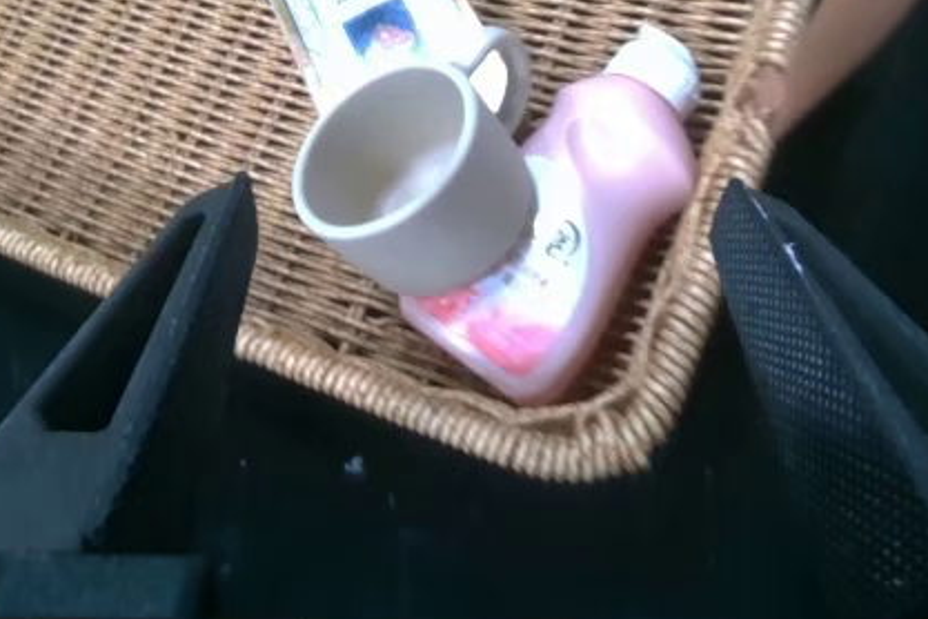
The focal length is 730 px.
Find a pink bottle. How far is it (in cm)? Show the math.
Pixel: (519, 323)
Edge pixels: (468, 365), (695, 67)
Apparent size = √((695 - 468)² + (365 - 67)²) = 375 px
True size ≈ 10.1 cm
Depth = focal length · true size / apparent size = 730 · 10.1 / 375 = 19.7 cm
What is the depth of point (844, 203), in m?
0.210
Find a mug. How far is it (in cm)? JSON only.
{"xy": [430, 192], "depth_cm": 16.7}
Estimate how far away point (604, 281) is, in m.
0.186
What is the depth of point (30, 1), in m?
0.301
